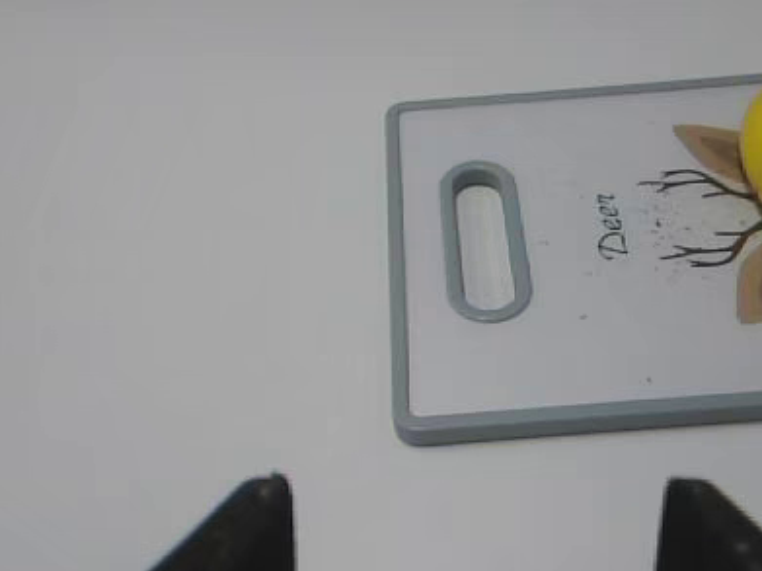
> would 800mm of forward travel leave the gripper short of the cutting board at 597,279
No
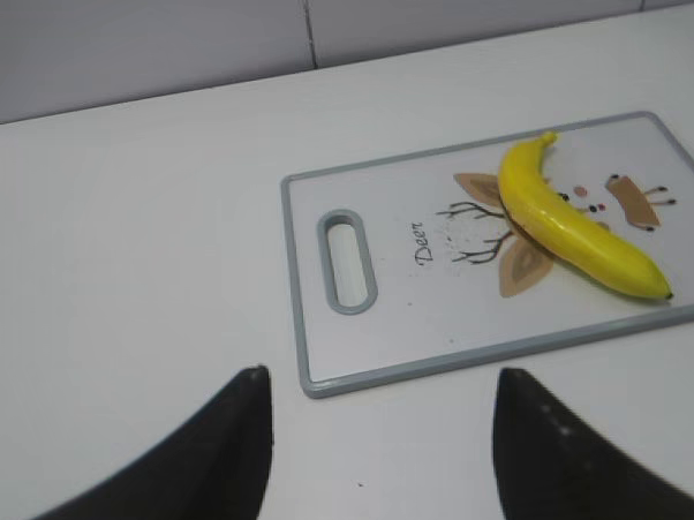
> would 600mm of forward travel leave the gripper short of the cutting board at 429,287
No
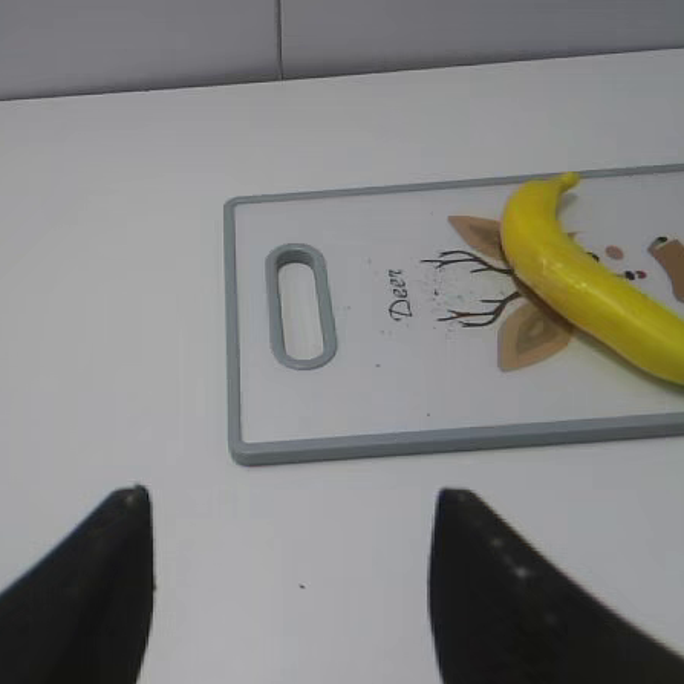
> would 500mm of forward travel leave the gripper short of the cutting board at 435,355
No
